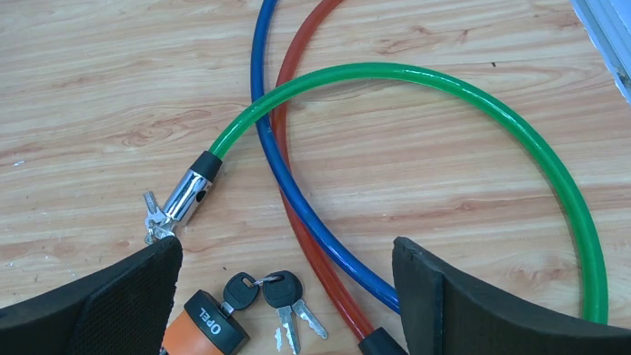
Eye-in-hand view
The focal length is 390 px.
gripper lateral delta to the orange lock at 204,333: left by 56 mm
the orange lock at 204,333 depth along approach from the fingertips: 11 mm
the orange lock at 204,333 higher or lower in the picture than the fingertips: lower
